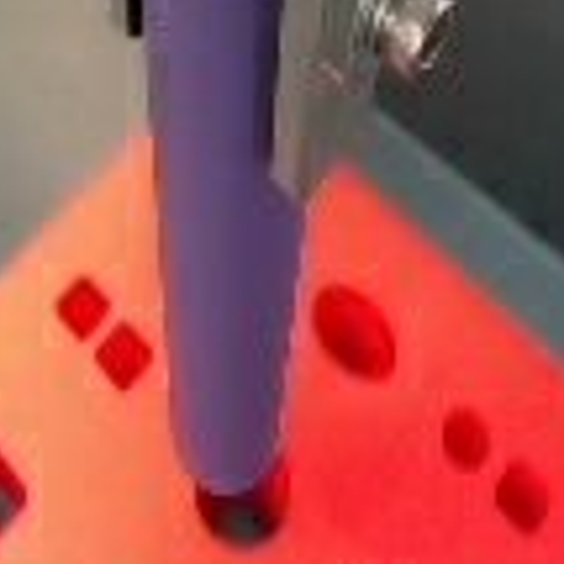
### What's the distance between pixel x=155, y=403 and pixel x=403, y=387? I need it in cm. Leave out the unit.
10

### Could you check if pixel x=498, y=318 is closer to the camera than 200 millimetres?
No

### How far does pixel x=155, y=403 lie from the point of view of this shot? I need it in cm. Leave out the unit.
32

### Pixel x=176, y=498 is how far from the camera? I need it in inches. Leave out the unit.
12

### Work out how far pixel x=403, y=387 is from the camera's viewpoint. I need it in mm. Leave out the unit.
334

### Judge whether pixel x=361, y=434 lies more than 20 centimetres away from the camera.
Yes

